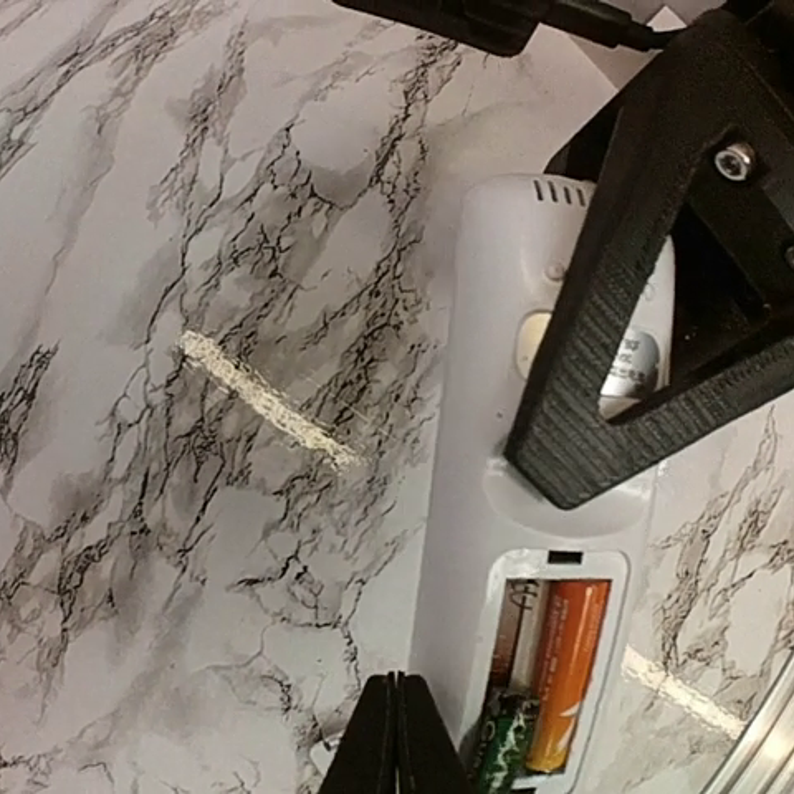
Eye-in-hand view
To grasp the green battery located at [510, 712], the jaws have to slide right.
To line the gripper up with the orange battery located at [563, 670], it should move 31mm to the right and 3mm up.
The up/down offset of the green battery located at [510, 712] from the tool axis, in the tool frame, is 4mm down.
